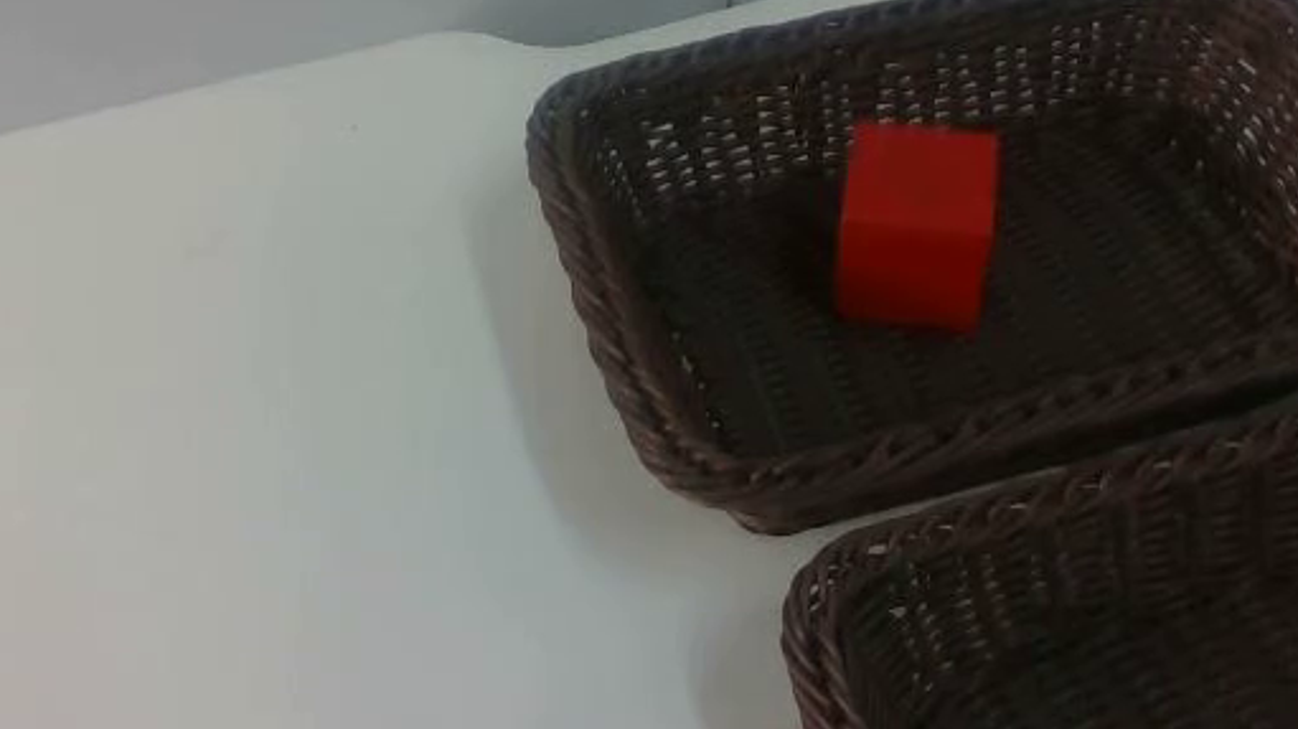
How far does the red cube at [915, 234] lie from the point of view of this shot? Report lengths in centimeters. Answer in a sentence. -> The red cube at [915, 234] has a depth from the camera of 50.9 centimetres.
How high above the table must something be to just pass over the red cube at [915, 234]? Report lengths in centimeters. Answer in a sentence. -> Measured up from the table, the highest point of the red cube at [915, 234] is at 7.2 centimetres.
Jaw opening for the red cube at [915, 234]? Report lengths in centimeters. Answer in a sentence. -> The real-world width of the red cube at [915, 234] is close to 4.8 centimetres.
